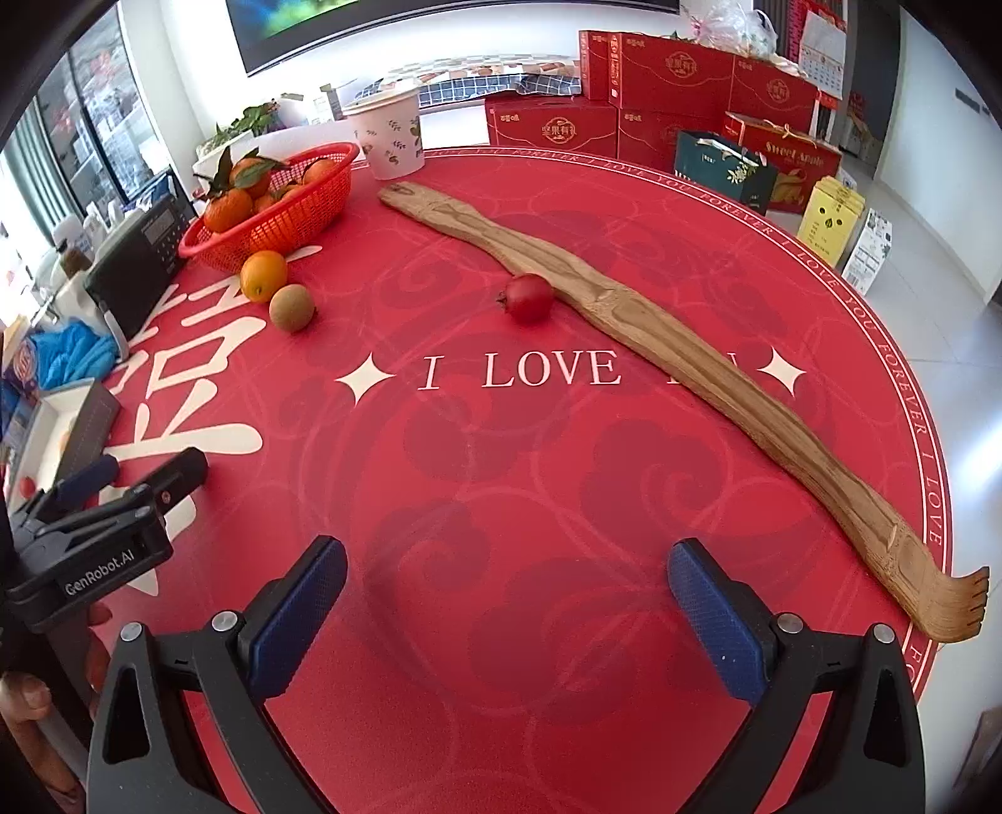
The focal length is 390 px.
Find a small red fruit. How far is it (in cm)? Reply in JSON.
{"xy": [526, 298], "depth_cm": 15.6}
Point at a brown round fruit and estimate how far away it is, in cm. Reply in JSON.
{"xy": [290, 309], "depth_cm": 17.0}
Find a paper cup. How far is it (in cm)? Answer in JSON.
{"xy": [384, 119], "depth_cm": 23.4}
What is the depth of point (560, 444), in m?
0.14
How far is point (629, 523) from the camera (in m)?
0.12
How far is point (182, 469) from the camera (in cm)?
12.4
